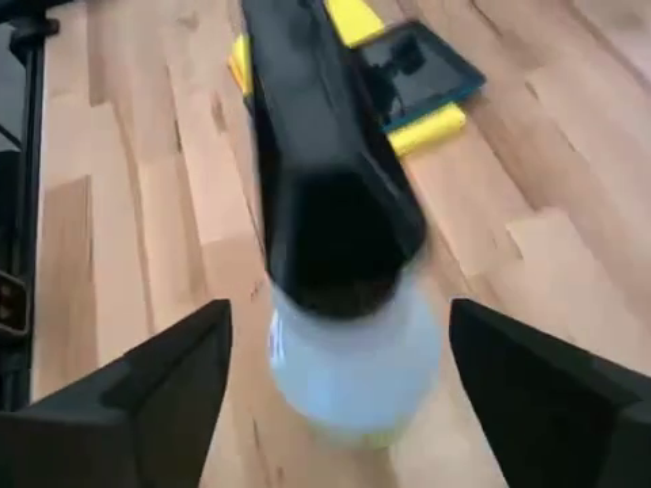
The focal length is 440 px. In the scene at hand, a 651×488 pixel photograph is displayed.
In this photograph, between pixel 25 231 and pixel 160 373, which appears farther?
pixel 25 231

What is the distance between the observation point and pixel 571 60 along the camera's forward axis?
0.401m

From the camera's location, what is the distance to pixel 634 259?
0.306m

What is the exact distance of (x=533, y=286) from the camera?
30.4cm

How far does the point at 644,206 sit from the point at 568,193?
50 mm

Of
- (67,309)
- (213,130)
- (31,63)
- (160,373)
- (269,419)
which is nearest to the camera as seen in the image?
(160,373)

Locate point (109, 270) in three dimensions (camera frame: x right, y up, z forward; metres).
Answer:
(-0.173, -0.021, 0.343)

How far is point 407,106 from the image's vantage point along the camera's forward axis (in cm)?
37.5

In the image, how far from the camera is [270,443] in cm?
27.0

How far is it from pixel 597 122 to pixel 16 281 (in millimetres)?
474

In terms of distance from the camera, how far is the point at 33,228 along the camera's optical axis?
1.222ft

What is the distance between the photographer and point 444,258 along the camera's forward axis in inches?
12.62

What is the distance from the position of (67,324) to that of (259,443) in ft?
0.576

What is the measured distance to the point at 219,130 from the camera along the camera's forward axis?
0.405 meters

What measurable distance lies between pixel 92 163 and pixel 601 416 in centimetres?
43.8

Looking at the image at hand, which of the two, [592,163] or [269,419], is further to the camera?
[592,163]

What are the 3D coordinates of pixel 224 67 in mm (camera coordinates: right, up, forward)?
(-104, 182, 448)
